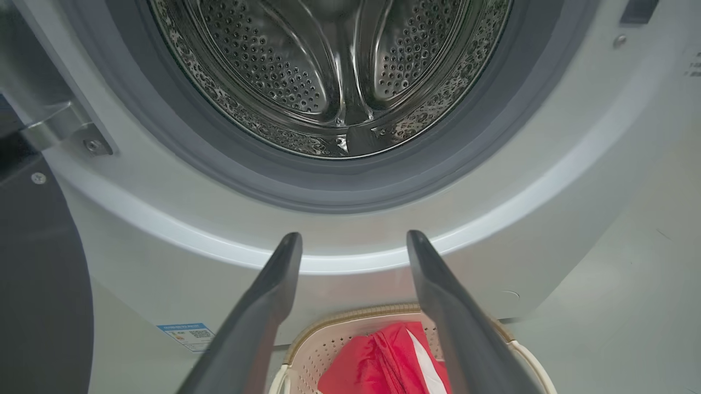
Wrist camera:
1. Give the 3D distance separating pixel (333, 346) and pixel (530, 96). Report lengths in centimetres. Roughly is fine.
35 centimetres
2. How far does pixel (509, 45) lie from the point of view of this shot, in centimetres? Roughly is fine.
20 centimetres
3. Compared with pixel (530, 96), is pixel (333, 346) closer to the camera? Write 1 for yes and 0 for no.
0
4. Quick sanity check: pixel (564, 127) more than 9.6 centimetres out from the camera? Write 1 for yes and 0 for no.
1
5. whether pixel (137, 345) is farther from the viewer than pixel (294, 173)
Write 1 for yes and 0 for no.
1
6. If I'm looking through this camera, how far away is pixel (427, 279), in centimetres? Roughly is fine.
8 centimetres
